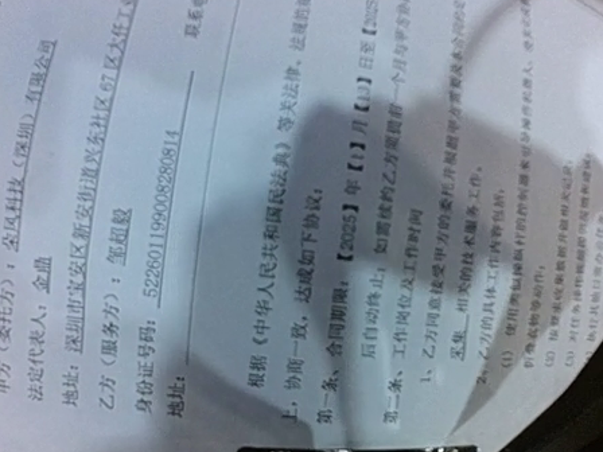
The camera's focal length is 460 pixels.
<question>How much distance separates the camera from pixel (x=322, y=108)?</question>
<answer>Roughly 10.9 cm from the viewpoint.</answer>
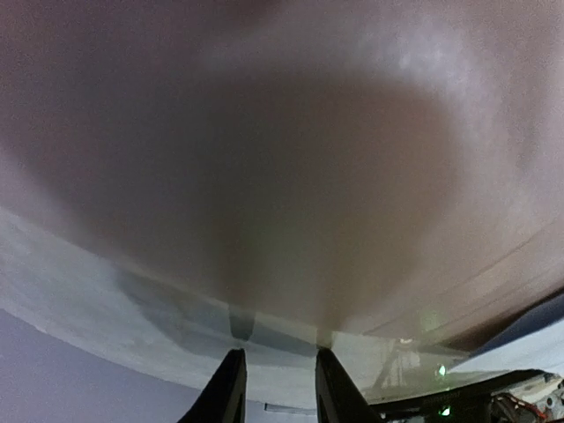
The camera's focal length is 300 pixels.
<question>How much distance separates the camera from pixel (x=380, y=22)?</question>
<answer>Roughly 2.1 cm from the viewpoint.</answer>
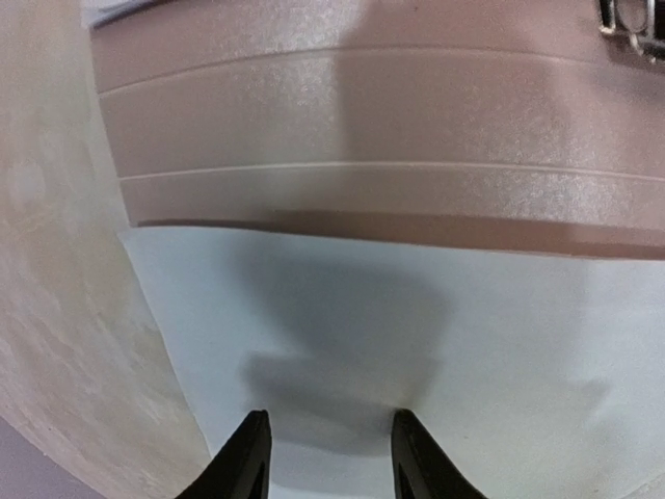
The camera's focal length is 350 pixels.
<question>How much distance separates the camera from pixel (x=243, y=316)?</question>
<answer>Roughly 7.9 cm from the viewpoint.</answer>
